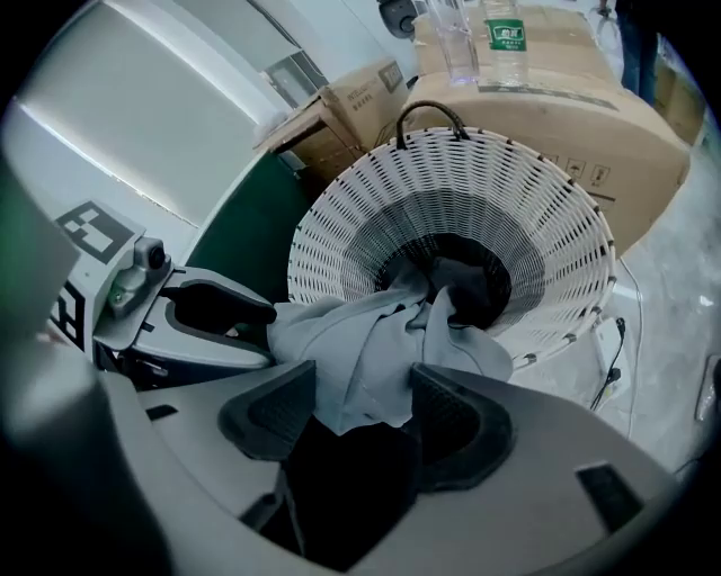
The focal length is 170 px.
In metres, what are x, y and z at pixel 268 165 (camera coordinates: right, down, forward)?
(-0.258, -0.320, 0.379)

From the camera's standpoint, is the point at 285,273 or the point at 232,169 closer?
the point at 285,273

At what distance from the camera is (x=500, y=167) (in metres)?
0.18

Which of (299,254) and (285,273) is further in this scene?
(285,273)

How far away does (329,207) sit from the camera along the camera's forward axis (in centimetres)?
34.1

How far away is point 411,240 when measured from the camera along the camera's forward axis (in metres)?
0.48

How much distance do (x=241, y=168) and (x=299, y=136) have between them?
70.9cm

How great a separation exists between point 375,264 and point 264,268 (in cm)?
30.8

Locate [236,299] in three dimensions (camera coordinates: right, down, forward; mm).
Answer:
(-118, 16, 137)

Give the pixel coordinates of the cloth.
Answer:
(362, 349)

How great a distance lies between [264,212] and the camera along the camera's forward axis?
0.38 metres

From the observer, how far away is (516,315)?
0.22 meters

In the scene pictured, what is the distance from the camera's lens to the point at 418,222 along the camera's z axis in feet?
1.40

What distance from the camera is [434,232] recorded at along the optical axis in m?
0.44

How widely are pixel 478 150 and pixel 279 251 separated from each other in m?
0.49

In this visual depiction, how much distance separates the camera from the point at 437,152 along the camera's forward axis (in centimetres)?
24.2

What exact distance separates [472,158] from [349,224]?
281 mm

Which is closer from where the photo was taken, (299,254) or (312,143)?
(299,254)
